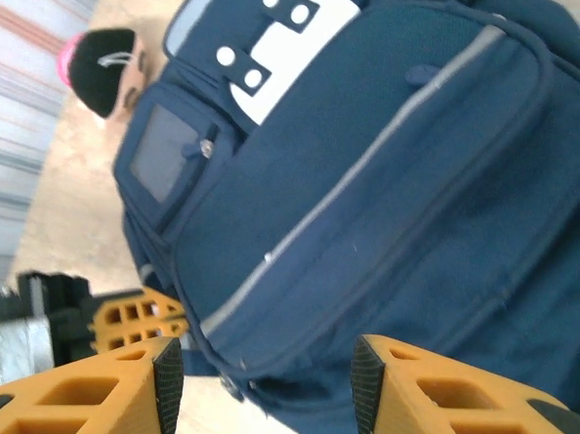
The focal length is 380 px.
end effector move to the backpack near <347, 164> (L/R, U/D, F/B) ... right: 2 inches; up: 0 inches; forward: 6 inches
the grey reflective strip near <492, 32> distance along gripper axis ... 5 inches
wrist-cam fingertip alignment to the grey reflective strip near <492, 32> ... right: 4 inches; up: 3 inches
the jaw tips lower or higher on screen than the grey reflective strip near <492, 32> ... lower
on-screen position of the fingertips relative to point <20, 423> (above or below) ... above
